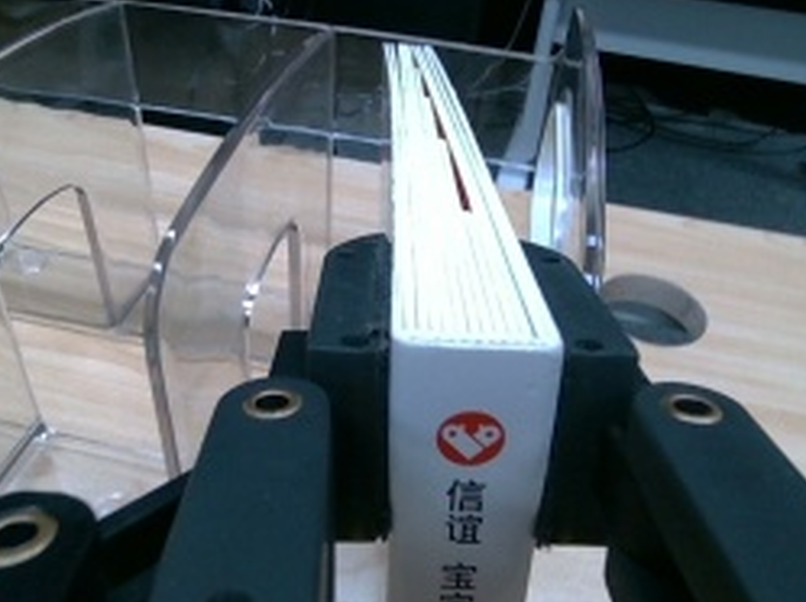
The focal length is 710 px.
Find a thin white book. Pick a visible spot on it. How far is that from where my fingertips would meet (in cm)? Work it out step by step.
Where the fingertips would meet: pixel (439, 315), depth: about 11.2 cm
Thin white book: pixel (461, 289), depth: about 8.2 cm
Forward = object depth - fingertip depth = 8.2 - 11.2 = -3.0 cm
Right of the fingertips: about 0.0 cm
Down from the fingertips: about -0.5 cm
Total distance = sqrt(forward^2 + right^2 + down^2) = sqrt((-3.0)^2 + 0.0^2 + (-0.5)^2) = 3.0 cm
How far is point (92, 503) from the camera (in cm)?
23.1
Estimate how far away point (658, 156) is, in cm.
178.5
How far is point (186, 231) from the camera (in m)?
0.15
